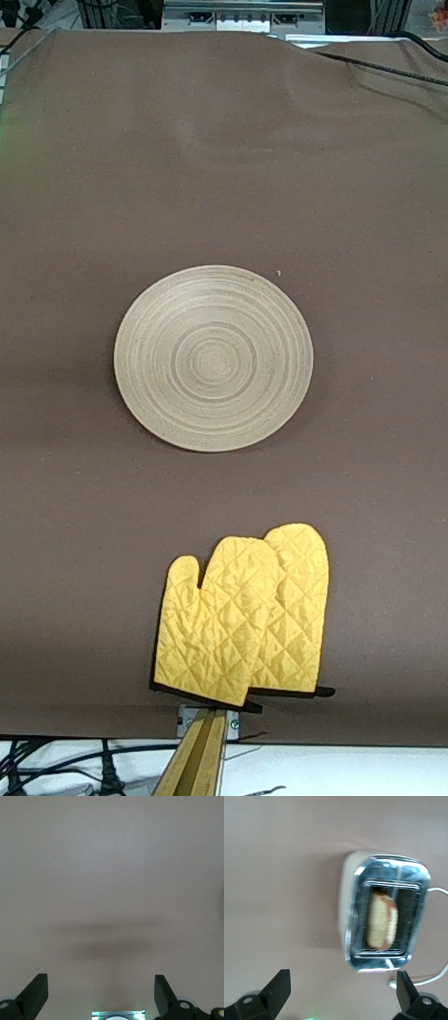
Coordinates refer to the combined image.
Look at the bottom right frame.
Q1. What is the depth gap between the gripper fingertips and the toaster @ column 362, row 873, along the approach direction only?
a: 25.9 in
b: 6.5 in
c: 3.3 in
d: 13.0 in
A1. b

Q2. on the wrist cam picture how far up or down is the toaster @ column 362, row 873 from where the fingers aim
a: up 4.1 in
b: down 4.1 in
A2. a

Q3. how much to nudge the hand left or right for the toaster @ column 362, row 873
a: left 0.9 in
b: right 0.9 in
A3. b

